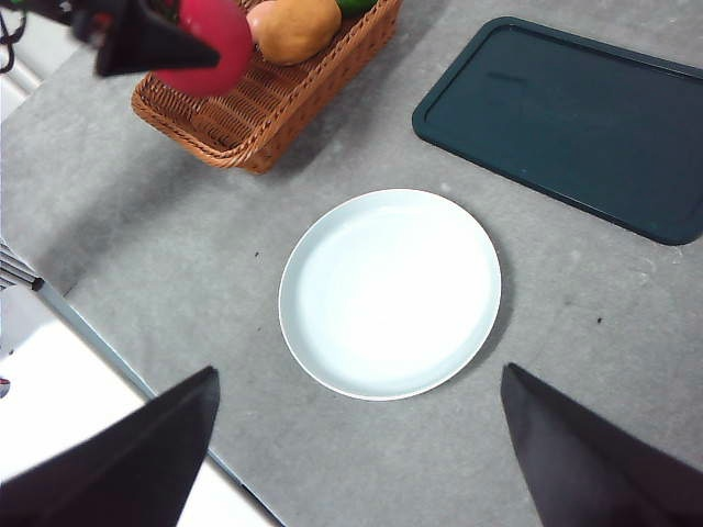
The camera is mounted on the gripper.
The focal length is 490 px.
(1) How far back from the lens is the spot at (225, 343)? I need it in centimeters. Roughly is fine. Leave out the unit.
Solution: 44
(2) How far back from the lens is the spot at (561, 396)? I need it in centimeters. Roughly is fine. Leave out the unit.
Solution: 10
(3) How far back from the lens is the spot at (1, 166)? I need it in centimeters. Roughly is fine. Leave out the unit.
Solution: 65
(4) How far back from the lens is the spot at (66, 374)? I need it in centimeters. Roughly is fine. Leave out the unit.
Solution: 47
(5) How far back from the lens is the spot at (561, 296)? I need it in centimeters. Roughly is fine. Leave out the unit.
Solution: 38
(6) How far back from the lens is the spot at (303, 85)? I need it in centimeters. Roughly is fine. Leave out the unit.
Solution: 45
